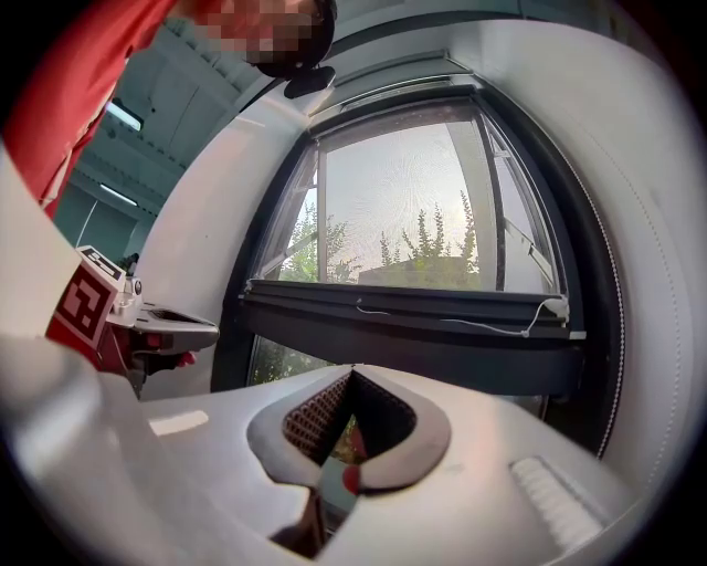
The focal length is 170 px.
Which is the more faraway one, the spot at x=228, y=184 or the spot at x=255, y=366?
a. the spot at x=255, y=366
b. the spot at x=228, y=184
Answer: a.
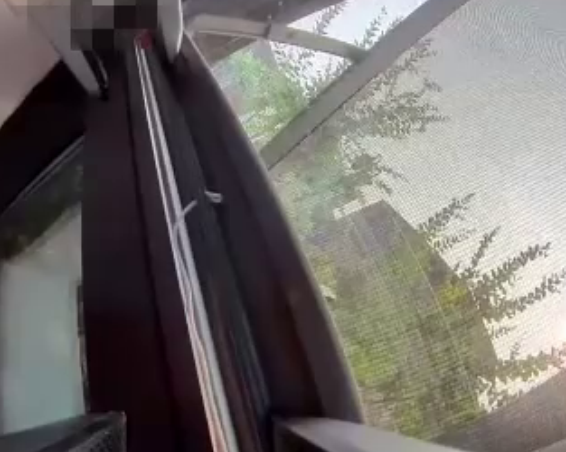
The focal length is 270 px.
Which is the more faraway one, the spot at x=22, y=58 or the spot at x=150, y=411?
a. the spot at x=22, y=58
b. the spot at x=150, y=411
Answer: a.
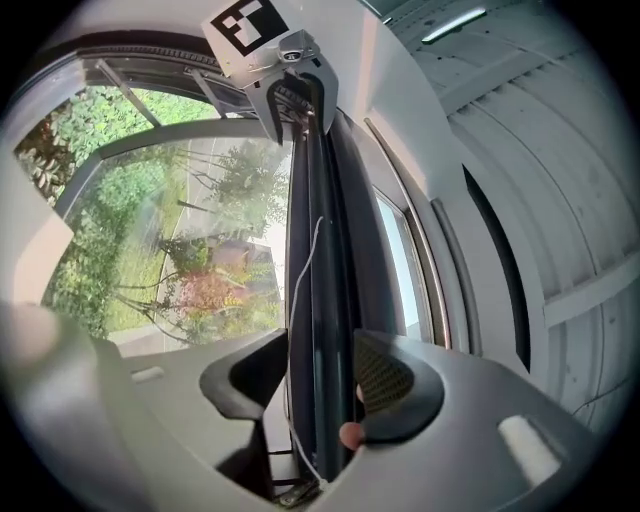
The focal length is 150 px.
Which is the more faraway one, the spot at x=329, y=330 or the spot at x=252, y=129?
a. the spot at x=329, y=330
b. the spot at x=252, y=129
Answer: b.
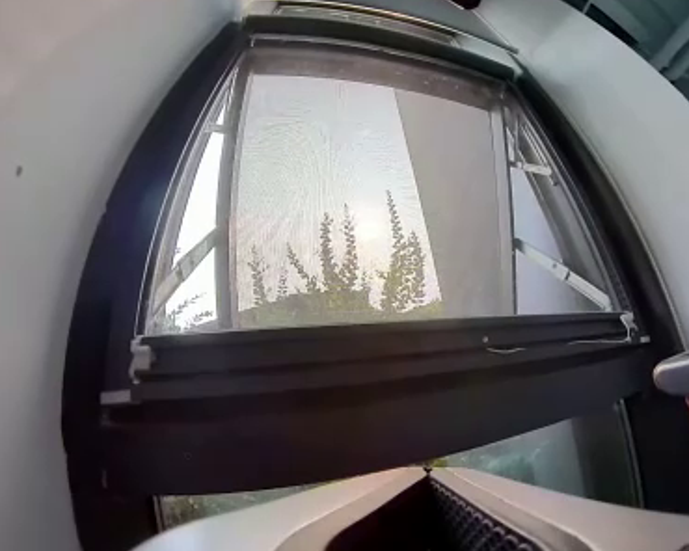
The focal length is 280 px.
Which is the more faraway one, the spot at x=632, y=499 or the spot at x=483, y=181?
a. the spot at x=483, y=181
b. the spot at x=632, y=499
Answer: a.
